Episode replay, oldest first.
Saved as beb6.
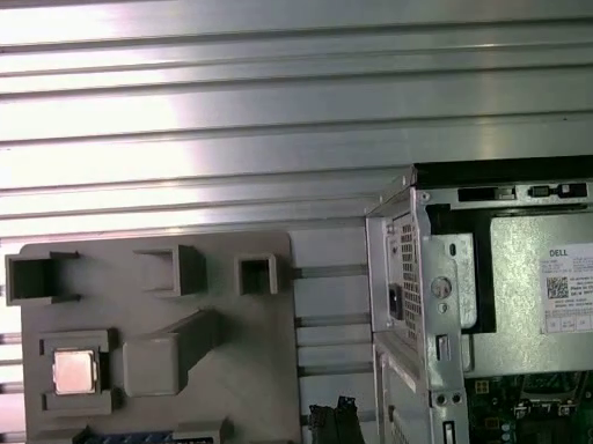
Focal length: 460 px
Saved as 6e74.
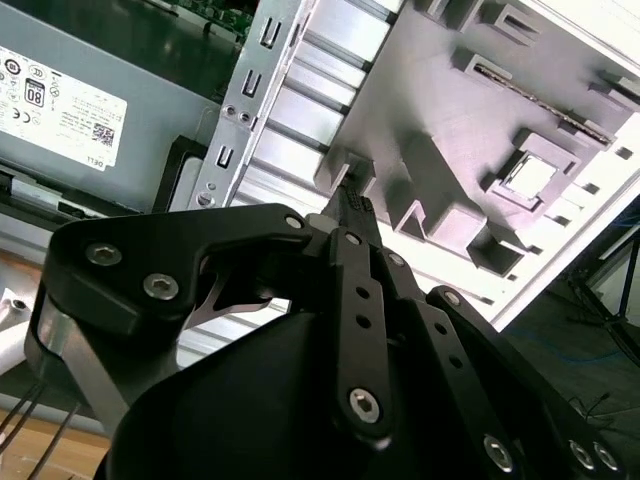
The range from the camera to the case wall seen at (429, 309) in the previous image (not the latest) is 201mm.
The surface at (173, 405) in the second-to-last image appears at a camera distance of 360mm.
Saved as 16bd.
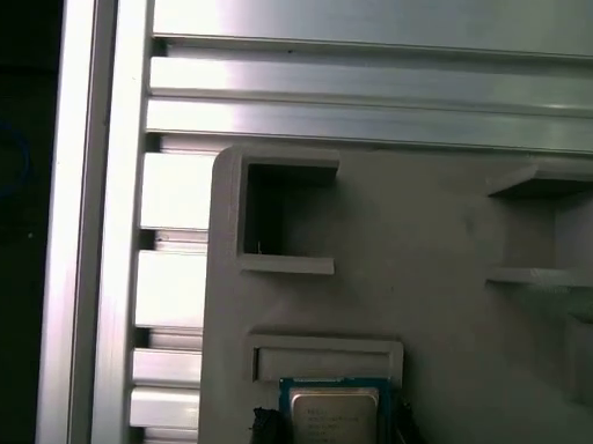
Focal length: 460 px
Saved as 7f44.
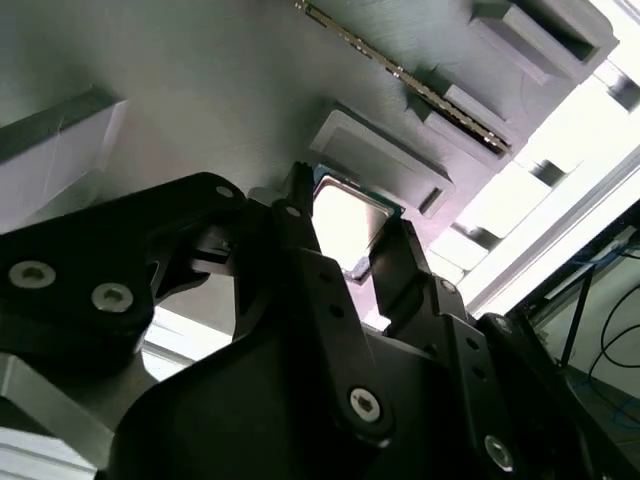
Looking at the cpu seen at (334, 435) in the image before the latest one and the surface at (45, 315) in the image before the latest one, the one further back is the surface at (45, 315) in the image before the latest one.
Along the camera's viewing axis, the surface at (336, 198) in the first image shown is 379mm out.
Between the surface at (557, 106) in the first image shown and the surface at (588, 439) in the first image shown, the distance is 272mm.
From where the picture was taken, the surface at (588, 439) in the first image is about 341mm away.
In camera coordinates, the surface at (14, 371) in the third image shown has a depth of 1028mm.
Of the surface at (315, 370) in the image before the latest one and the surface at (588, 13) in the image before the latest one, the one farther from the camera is the surface at (588, 13) in the image before the latest one.
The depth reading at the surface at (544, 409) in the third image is 170mm.
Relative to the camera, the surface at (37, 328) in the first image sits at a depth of 367mm.
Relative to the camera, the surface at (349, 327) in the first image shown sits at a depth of 369mm.
